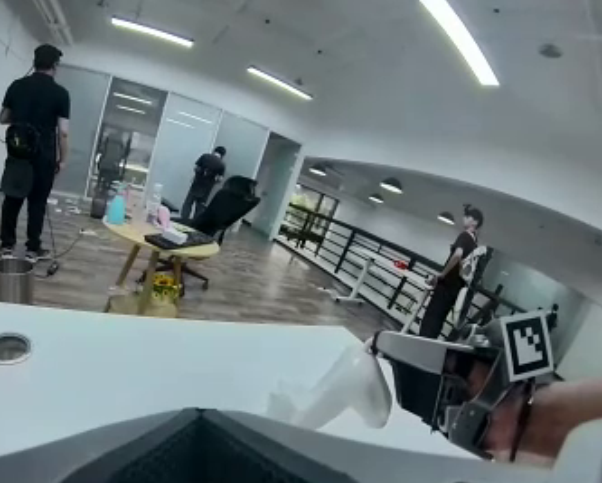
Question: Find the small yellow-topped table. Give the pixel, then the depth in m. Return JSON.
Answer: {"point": [183, 254], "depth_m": 1.0}

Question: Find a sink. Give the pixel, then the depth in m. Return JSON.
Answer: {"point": null, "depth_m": null}

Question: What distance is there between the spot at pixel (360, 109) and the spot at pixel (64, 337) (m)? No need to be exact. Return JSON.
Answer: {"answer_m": 5.6}

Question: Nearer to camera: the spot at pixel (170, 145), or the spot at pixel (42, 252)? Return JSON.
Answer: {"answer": "spot at pixel (42, 252)"}

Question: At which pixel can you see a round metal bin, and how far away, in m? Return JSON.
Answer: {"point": [15, 281], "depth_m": 0.9}

